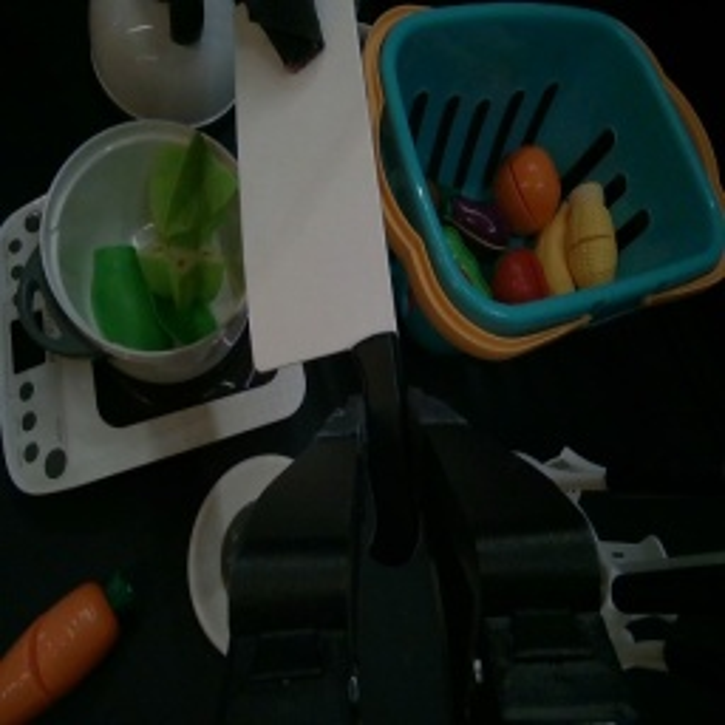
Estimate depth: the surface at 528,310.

Roughly 256 mm

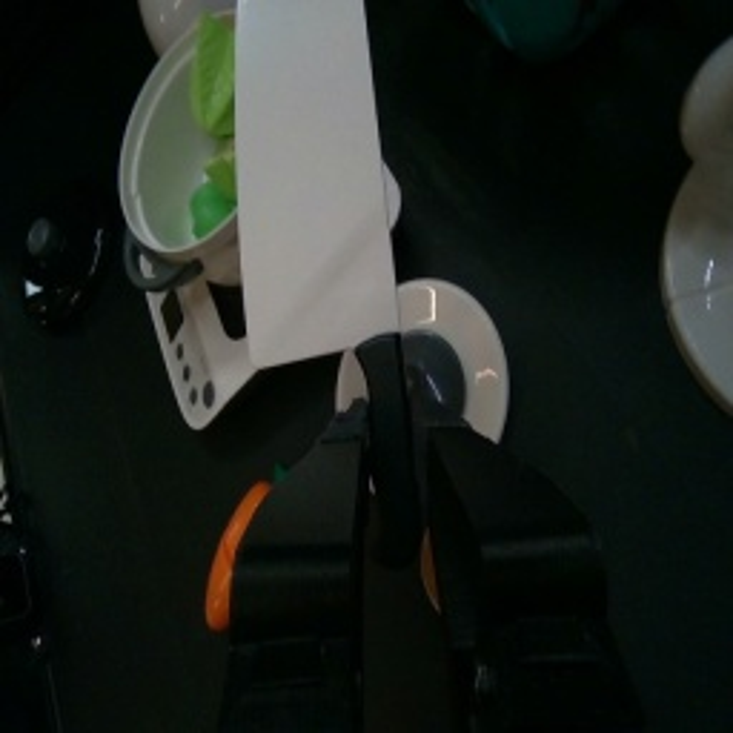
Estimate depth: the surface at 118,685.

Roughly 277 mm

